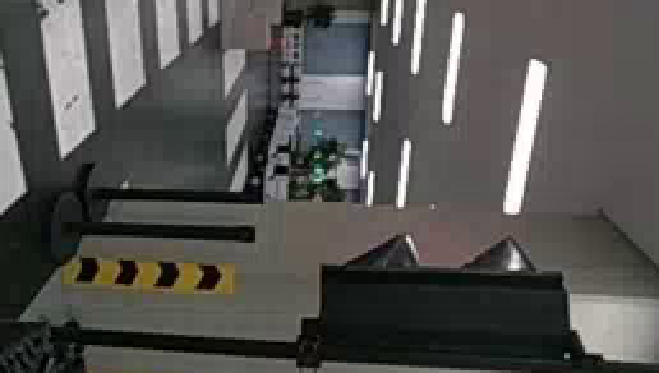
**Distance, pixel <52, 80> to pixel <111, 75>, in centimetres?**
Roughly 68.6 centimetres in a straight line.

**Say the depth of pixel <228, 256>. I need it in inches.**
102.1 inches from the camera.

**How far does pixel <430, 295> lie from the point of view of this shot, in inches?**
The camera is 67.3 inches from pixel <430, 295>.

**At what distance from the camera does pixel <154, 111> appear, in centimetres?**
The camera is 378.1 centimetres from pixel <154, 111>.

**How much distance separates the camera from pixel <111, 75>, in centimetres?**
289.7 centimetres, roughly.

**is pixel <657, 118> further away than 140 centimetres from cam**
Yes

